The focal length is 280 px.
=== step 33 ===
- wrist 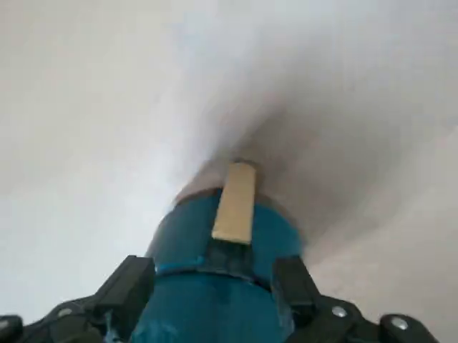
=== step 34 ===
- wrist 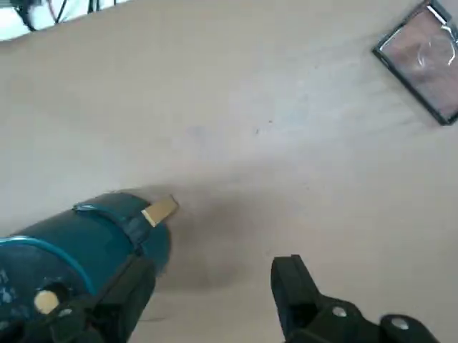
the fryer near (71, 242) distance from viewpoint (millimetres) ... 384
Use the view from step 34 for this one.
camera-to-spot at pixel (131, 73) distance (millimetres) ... 579
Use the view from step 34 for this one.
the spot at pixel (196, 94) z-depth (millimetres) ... 574
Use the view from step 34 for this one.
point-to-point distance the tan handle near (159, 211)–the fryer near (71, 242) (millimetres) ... 190
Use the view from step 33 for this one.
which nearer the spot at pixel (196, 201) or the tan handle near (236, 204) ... tan handle near (236, 204)
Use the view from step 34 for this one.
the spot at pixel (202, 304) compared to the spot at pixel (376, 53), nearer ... spot at pixel (376, 53)
